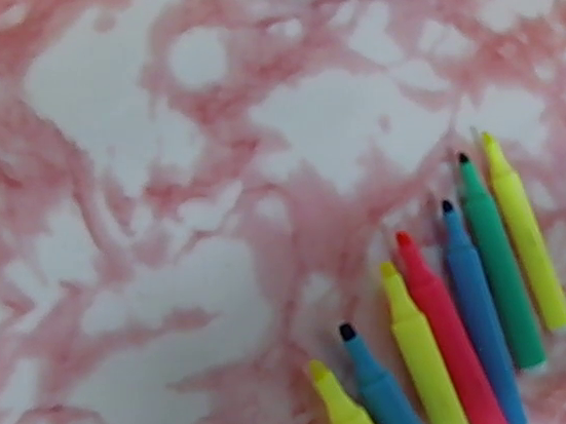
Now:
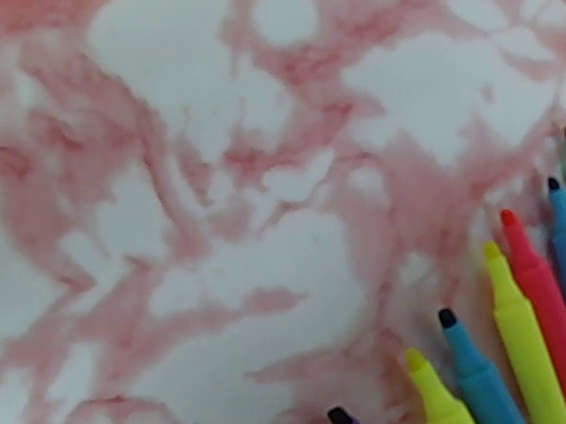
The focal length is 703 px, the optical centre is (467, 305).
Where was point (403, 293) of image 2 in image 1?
[306, 310]
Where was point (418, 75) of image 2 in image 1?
[319, 110]
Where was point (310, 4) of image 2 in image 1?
[220, 48]
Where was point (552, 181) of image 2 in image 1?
[446, 203]
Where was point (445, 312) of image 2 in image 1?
[345, 327]
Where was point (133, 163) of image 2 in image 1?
[65, 198]
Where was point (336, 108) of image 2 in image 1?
[244, 143]
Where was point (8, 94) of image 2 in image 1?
out of view
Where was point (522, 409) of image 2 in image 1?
[422, 414]
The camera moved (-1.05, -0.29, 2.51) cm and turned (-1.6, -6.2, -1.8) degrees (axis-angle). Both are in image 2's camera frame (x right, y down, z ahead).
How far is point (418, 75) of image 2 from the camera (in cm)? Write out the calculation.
In image 1: (319, 110)
Lens distortion: too large to triangulate
Depth ≈ 26.2 cm
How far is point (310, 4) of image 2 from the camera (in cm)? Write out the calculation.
In image 1: (220, 48)
Lens distortion: too large to triangulate
Depth ≈ 22.6 cm
